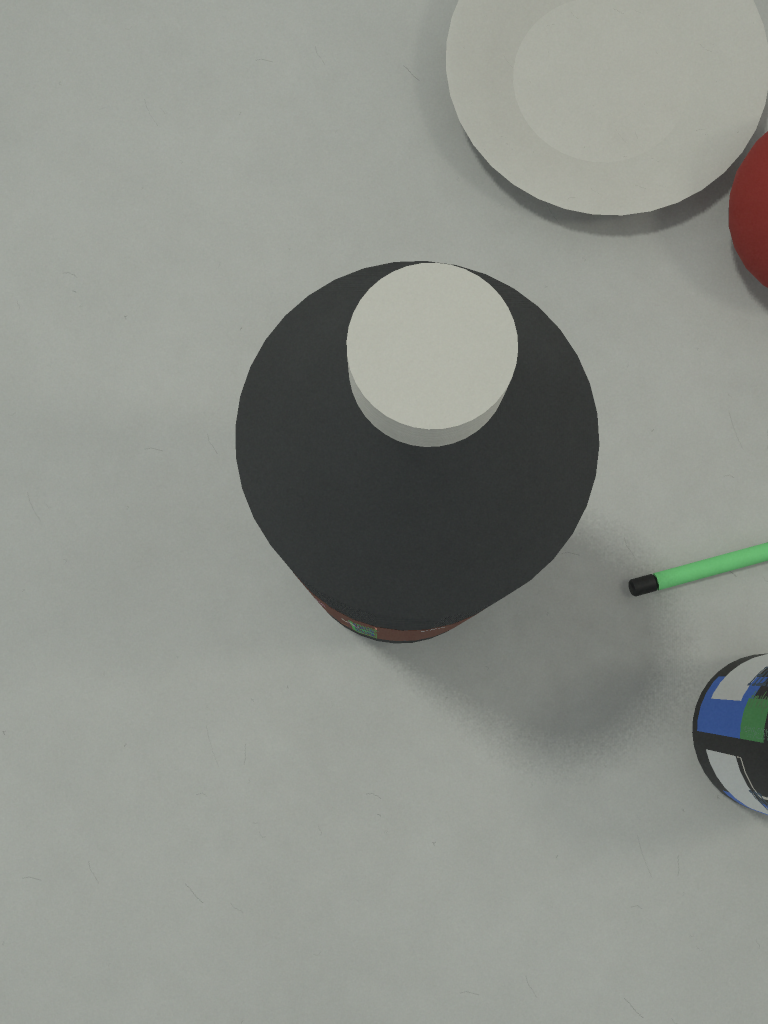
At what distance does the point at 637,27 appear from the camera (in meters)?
0.541

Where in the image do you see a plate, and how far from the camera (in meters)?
(608, 95), 0.537 meters

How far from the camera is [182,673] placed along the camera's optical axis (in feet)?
1.652

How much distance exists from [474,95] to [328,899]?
14.08 inches

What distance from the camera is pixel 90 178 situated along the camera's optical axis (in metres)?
0.534

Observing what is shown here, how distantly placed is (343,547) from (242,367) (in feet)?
0.915

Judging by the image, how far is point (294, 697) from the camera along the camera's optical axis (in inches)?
19.78

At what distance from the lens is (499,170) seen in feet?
1.687

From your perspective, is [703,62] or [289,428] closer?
[289,428]

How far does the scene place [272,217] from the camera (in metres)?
0.532

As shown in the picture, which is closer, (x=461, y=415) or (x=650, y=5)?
(x=461, y=415)

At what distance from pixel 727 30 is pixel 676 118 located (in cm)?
4.4

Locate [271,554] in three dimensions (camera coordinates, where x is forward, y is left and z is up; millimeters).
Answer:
(511, 49, -19)

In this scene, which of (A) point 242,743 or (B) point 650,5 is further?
(B) point 650,5

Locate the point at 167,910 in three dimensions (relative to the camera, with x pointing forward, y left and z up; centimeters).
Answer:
(49.0, 9.1, -16.7)

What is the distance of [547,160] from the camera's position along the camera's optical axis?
527mm

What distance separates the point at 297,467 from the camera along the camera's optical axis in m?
0.253

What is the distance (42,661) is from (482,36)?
1.120 feet
